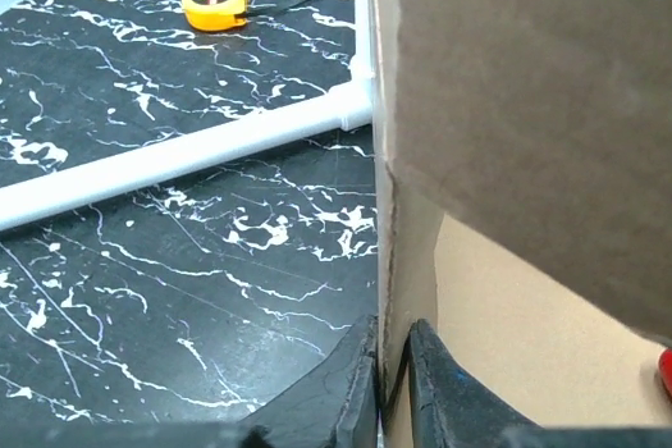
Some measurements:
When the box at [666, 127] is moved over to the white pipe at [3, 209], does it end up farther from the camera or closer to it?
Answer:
farther
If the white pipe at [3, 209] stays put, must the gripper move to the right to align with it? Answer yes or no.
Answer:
no
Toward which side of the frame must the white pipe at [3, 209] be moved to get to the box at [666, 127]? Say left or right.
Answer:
right
